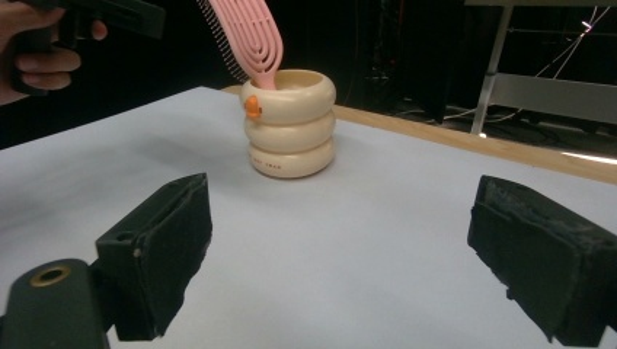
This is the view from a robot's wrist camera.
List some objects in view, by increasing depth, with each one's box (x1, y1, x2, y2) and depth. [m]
cream ribbed cup: [240, 70, 336, 177]; 0.316 m
pink hair brush: [196, 0, 284, 90]; 0.322 m
grey metal shelf: [466, 0, 617, 134]; 1.340 m

